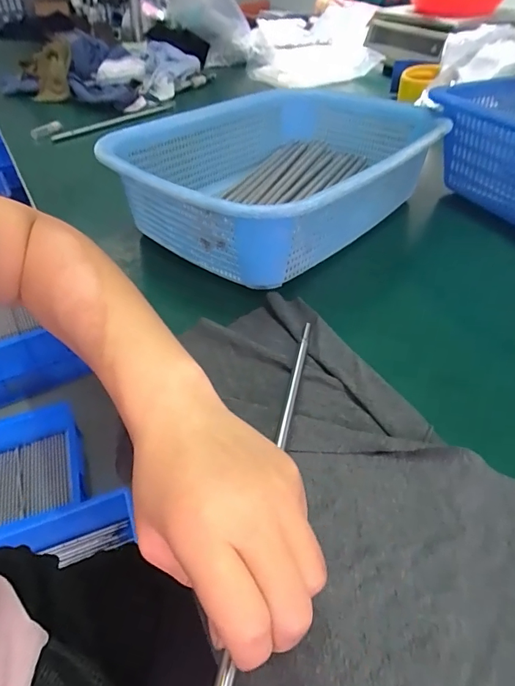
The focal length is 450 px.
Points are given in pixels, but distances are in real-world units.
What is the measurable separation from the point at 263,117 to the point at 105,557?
0.529m

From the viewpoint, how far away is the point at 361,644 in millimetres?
195

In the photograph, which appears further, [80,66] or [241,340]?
[80,66]

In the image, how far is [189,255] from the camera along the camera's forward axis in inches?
16.28

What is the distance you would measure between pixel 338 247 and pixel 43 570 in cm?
39.7

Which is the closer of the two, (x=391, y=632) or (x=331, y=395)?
(x=391, y=632)

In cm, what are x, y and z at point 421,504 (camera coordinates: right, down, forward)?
(8.8, 8.6, 24.0)

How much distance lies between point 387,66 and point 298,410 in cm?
86.1

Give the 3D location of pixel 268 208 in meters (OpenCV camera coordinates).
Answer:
(0.008, -0.096, 0.320)

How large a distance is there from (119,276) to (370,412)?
0.184 meters

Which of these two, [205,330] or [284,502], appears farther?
[205,330]

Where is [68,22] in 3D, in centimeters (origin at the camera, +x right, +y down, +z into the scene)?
(-46.0, -78.1, 109.2)

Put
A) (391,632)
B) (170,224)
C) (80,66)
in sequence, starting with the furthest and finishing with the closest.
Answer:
1. (80,66)
2. (170,224)
3. (391,632)

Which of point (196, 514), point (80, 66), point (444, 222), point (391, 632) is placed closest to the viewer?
point (196, 514)

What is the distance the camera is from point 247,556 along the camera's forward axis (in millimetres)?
167

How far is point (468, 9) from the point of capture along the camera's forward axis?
0.746 m

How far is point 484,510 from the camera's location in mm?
239

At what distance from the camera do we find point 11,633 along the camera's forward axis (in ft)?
0.928

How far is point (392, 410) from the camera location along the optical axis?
0.934 feet

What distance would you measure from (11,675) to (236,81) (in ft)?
3.302

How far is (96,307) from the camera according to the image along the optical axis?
0.840 ft

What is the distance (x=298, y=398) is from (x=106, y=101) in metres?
0.689

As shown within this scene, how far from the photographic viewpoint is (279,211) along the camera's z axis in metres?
0.321
